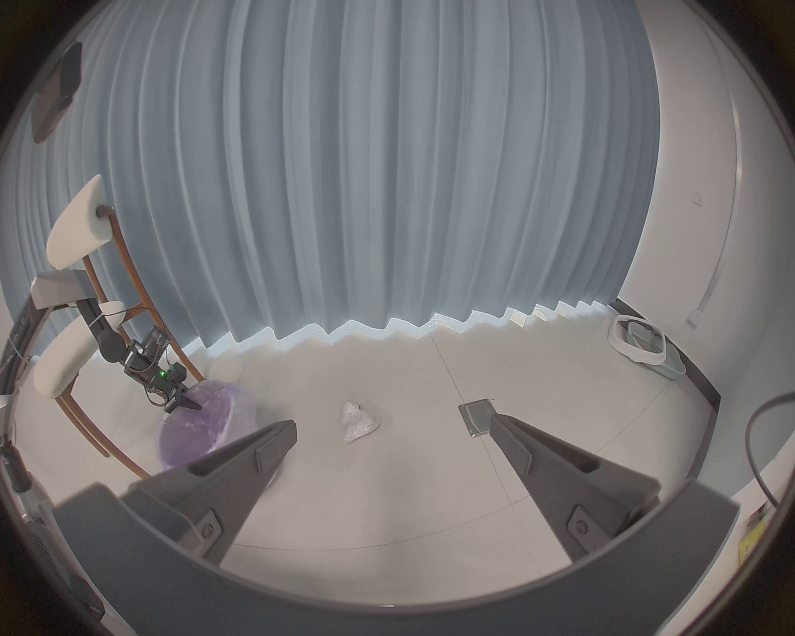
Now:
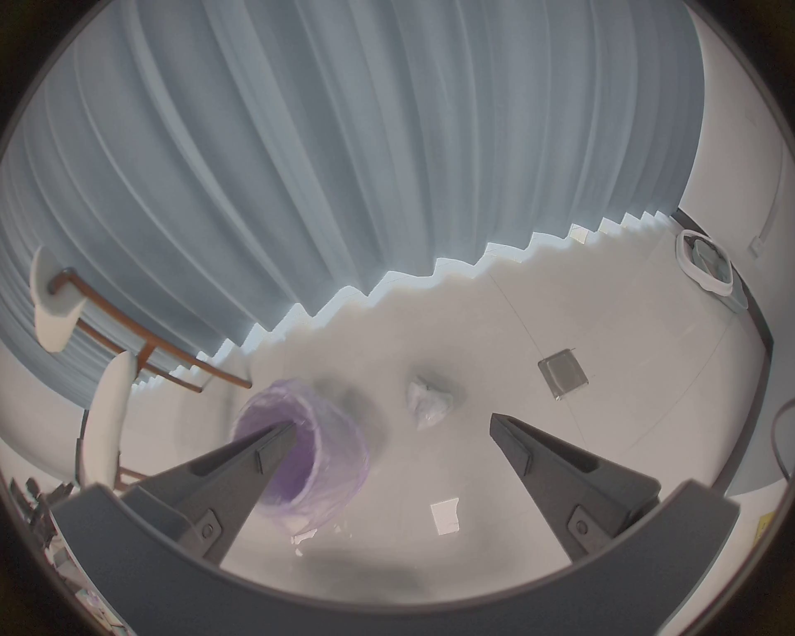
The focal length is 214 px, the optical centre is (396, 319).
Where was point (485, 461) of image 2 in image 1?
[400, 479]
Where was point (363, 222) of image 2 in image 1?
[340, 274]
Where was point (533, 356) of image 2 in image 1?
[455, 400]
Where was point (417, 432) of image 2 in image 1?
[343, 446]
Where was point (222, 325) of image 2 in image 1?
[200, 324]
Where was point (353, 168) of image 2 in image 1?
[343, 234]
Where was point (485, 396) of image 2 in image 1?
[408, 425]
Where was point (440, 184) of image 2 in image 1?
[401, 259]
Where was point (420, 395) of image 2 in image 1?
[352, 412]
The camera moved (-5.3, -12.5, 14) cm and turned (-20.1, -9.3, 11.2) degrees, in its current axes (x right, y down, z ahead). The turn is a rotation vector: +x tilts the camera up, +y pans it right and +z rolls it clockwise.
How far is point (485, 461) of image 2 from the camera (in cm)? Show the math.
In image 1: (400, 479)
Lens distortion: too large to triangulate
Depth ≈ 42.4 cm
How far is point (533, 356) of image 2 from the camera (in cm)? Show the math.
In image 1: (455, 400)
Lens distortion: too large to triangulate
Depth ≈ 53.2 cm
